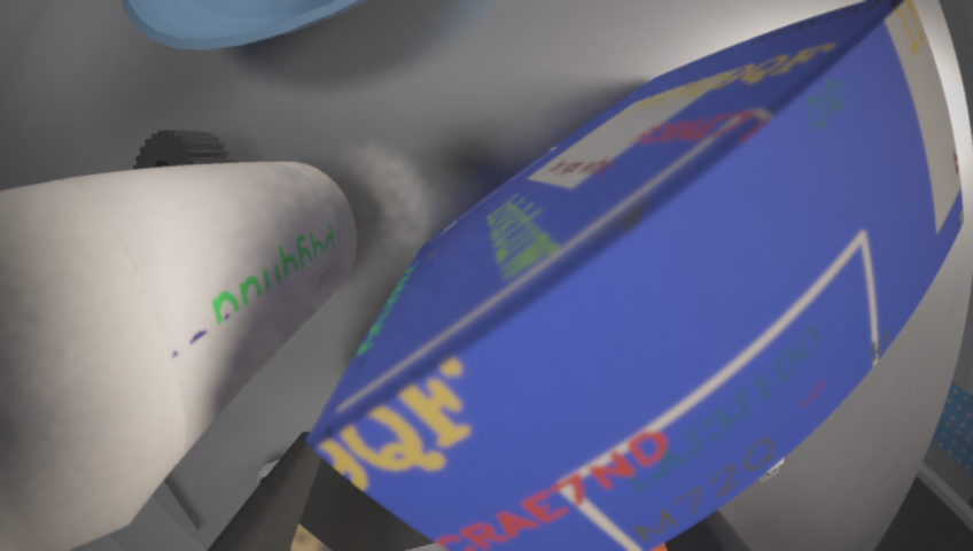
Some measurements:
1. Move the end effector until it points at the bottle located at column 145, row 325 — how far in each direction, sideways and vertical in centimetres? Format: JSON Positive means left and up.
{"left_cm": 3.7, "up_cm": 7.1}
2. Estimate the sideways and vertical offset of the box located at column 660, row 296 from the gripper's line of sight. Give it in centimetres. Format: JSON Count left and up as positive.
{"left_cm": -1.4, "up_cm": 7.7}
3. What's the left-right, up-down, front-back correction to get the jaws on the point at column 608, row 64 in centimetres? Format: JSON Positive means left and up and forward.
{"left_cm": -4.2, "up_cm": 11.8, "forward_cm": 2.8}
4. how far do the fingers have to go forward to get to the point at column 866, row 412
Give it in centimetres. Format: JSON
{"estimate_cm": 2.4}
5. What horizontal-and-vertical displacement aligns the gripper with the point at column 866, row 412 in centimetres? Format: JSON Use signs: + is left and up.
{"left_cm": -27.1, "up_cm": -5.3}
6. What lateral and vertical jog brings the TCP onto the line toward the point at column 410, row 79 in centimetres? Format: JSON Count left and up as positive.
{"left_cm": 1.9, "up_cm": 11.1}
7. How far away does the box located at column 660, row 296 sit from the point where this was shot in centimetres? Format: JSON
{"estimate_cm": 2.6}
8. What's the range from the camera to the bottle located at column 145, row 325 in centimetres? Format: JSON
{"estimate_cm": 3.1}
